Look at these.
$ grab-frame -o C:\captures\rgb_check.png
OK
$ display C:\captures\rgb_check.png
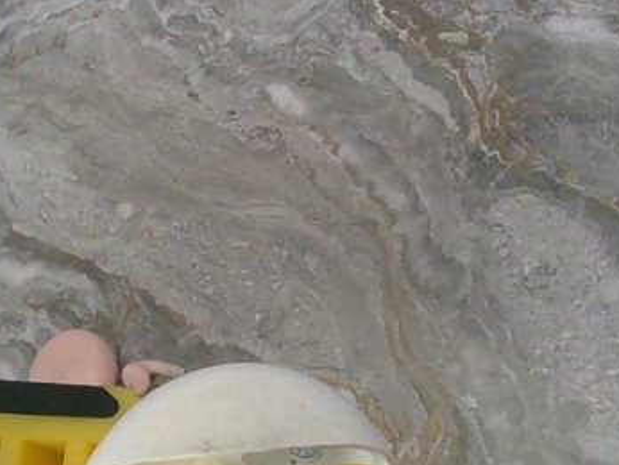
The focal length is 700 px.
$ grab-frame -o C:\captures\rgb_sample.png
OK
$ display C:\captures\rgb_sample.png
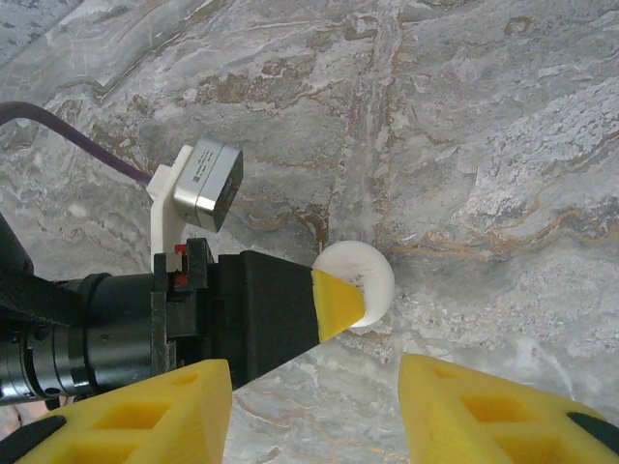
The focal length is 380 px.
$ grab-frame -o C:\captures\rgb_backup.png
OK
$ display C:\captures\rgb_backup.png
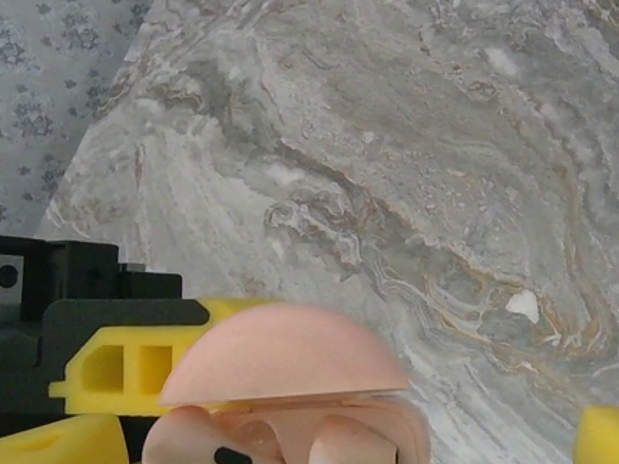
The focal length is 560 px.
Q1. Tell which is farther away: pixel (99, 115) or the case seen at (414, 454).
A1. Pixel (99, 115).

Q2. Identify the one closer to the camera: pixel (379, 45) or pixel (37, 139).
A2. Pixel (379, 45).

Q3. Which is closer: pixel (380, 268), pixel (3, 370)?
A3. Pixel (3, 370).

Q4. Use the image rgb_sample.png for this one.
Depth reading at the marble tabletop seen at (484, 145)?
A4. Around 0.231 m.

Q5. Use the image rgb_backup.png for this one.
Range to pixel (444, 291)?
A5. Around 0.376 m.

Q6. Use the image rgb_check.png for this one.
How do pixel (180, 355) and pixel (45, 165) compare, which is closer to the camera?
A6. Pixel (180, 355).

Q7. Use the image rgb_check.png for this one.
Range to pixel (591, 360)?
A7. Around 0.290 m.

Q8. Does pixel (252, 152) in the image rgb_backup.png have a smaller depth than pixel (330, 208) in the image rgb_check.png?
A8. No.

